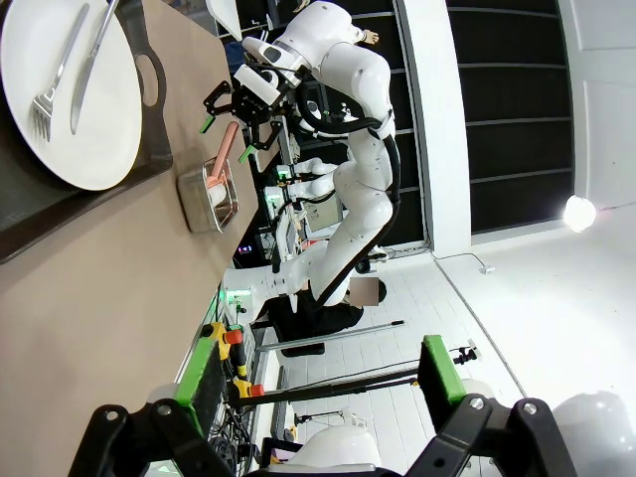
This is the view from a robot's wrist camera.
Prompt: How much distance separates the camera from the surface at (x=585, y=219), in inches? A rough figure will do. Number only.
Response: 100

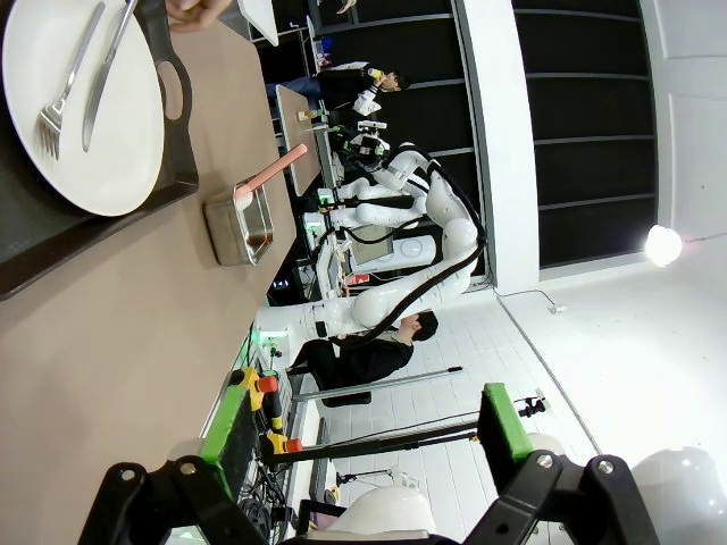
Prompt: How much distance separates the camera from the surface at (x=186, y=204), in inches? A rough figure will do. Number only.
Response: 21

